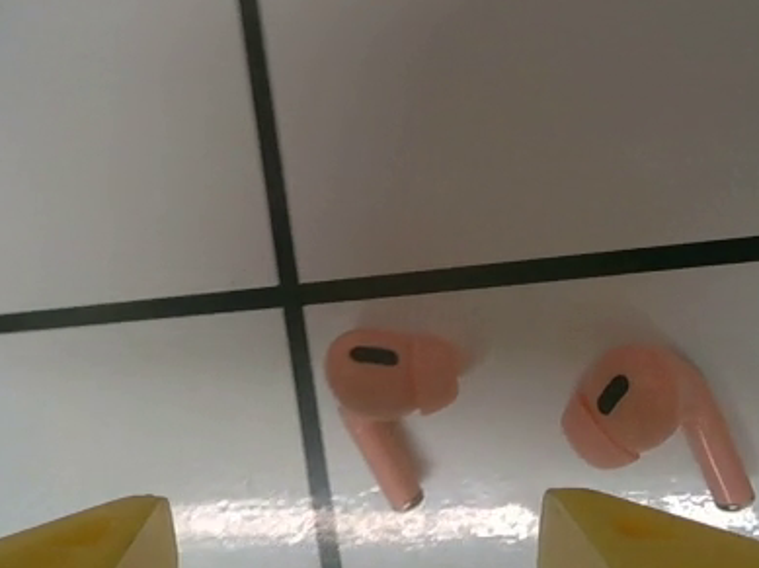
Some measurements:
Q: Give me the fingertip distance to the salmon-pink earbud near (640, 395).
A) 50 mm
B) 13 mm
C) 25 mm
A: A
